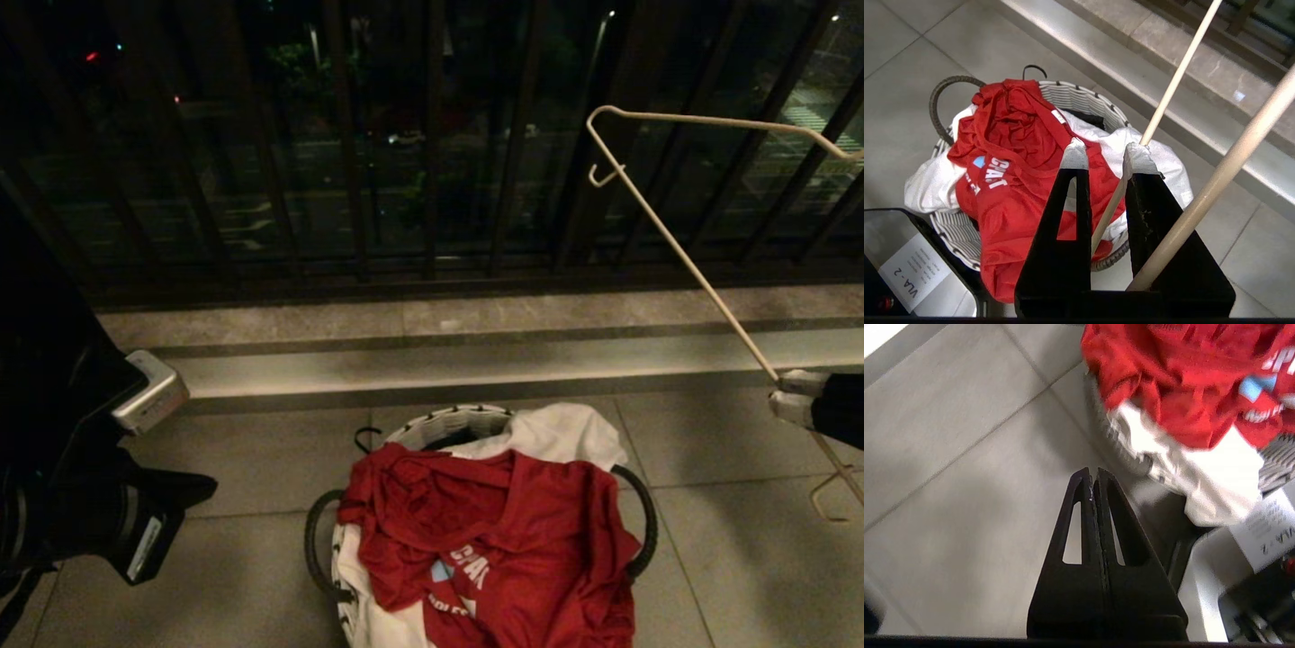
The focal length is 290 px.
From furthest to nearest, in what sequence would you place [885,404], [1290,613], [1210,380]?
[885,404], [1290,613], [1210,380]

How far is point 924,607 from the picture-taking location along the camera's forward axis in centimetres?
65.8

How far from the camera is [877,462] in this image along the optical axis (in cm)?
62.6

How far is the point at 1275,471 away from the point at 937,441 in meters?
0.62

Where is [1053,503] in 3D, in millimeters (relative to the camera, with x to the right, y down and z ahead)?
(-60, 39, 672)

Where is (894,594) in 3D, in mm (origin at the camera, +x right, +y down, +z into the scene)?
(-419, 246, 649)

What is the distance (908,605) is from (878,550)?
0.469ft

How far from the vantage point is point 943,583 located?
65.9cm

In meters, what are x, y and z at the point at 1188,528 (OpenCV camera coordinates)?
(0.181, 0.070, 0.503)

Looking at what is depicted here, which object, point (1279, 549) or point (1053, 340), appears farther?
point (1053, 340)

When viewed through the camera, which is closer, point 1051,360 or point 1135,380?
point 1135,380

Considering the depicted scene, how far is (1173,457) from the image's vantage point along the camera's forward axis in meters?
0.37

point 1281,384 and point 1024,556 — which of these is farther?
point 1024,556

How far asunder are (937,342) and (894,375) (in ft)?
0.38

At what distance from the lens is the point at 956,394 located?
633 mm

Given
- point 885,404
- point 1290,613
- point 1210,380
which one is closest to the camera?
point 1210,380

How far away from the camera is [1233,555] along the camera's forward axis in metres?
0.47

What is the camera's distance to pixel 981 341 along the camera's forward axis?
0.63 metres

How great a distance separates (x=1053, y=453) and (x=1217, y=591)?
41.8 centimetres

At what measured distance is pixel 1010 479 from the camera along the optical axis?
662mm

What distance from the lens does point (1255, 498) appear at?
36.9 centimetres

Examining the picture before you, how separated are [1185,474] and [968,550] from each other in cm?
50.5

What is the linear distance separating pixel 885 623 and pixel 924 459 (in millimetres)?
387
